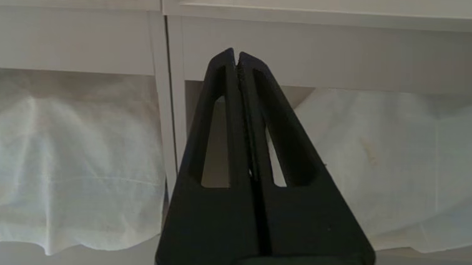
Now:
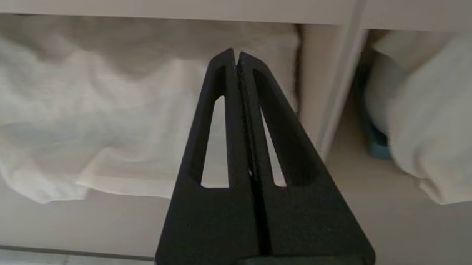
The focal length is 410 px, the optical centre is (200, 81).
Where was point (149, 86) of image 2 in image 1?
[3, 126]
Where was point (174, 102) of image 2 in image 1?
[31, 143]
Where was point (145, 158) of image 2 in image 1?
[9, 202]
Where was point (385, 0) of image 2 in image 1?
[192, 51]
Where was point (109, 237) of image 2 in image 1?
out of view
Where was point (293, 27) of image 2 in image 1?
hidden
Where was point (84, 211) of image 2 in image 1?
out of view
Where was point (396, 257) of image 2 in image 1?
out of view
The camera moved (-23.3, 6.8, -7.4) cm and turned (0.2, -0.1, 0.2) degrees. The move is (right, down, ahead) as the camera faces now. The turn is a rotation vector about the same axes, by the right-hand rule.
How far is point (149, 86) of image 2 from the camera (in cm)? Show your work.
In image 1: (3, 126)
Lens distortion: small
Corrected for the turn = (3, 126) rotated by (-0.2, 0.1, -0.2) degrees = (4, 128)
Disparity in x = 4 - 149 = -145 px
Pixels from centre = 4 - 200 = -196 px
Depth = (focal length × move right - pixels from centre × move ahead) / disparity = (410 × (-23.3) - (-196) × (-7.4)) / (-145) = (-9553 - 1450.4) / (-145) = -11003.4 / (-145) = 75.9 cm
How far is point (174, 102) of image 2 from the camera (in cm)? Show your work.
In image 1: (31, 143)
Lens distortion: small
Corrected for the turn = (31, 143) rotated by (-0.2, 0.1, -0.2) degrees = (32, 145)
Disparity in x = 32 - 174 = -142 px
Pixels from centre = 32 - 200 = -168 px
Depth = (focal length × move right - pixels from centre × move ahead) / disparity = (410 × (-23.3) - (-168) × (-7.4)) / (-142) = (-9553 - 1243.2) / (-142) = -10796.2 / (-142) = 76.0 cm
